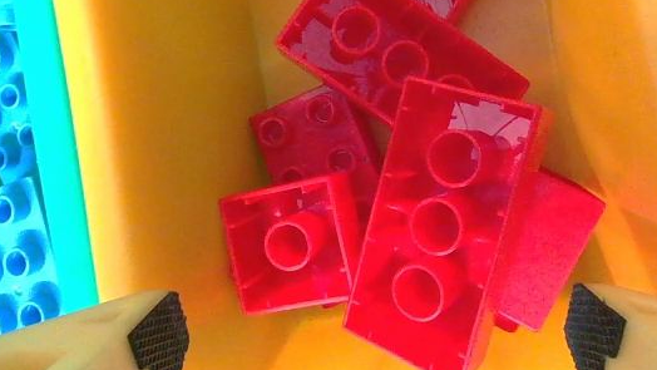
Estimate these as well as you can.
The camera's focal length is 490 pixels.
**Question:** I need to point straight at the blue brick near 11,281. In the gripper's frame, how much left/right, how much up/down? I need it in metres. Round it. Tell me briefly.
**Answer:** Go 0.11 metres to the left and 0.03 metres down.

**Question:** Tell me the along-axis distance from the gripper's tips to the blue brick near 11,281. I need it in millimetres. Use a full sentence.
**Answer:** The fingertips would draw level with the blue brick near 11,281 after a forward move of 42 millimetres.

